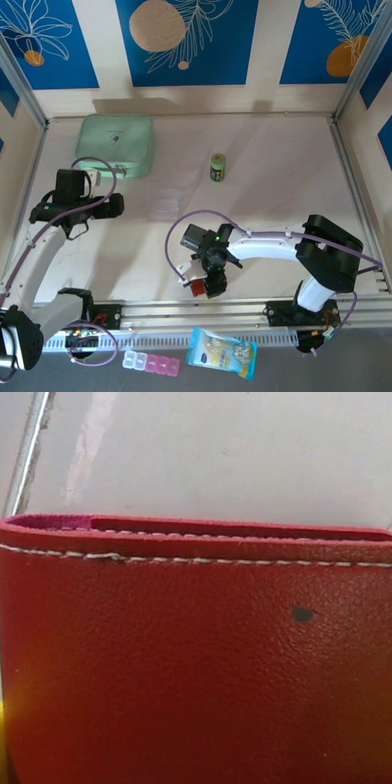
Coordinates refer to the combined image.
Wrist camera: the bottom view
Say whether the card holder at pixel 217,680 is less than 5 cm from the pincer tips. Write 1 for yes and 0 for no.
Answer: 1
